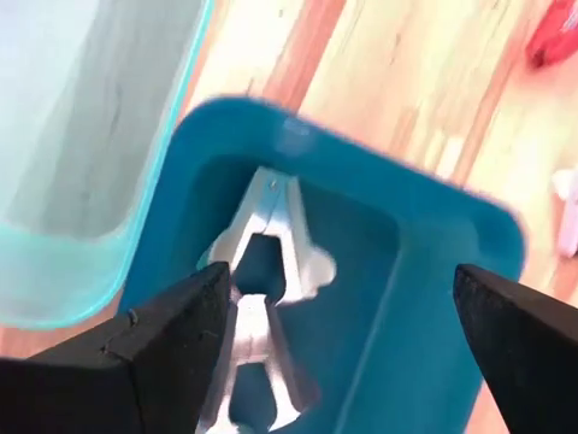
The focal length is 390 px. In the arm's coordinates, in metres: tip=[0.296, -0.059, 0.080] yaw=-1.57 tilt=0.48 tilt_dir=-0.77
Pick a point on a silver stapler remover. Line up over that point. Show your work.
Silver stapler remover: pixel (294, 268)
Going straight down, the gripper lands at: (293, 267)
Error right in the image ≈ 0.000 m
Error up in the image ≈ 0.000 m
Image right, in the arm's axes = (cos(yaw), sin(yaw)) = (cos(-1.57), sin(-1.57)) = (0.001, -1.000)
Image up, in the arm's axes = (-sin(yaw), cos(yaw)) = (1.000, 0.001)
Move = error right × image right + error up × image up = 0.000 × (0.001, -1.000) + 0.000 × (1.000, 0.001) = (0.000, 0.000) m
New position = tip + move = (0.296, -0.059) + (0.000, 0.000) = (0.296, -0.059) m
Length of the move = √(0.000² + 0.000²) = 0.000 m
Lined up before moving (within 0.02 m)? 0.000 < 0.02, so yes
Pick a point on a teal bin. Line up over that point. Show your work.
Teal bin: pixel (450, 229)
Going straight down, the gripper lands at: (293, 267)
Error right in the image ≈ 0.068 m
Error up in the image ≈ 0.014 m
Image right, in the arm's axes = (cos(yaw), sin(yaw)) = (cos(-1.57), sin(-1.57)) = (0.001, -1.000)
Image up, in the arm's axes = (-sin(yaw), cos(yaw)) = (1.000, 0.001)
Move = error right × image right + error up × image up = 0.068 × (0.001, -1.000) + 0.014 × (1.000, 0.001) = (0.014, -0.068) m
New position = tip + move = (0.296, -0.059) + (0.014, -0.068) = (0.310, -0.127) m
Length of the move = √(0.014² + (-0.068)²) = 0.069 m
Lined up before moving (within 0.02 m)? 0.069 ≥ 0.02, so no
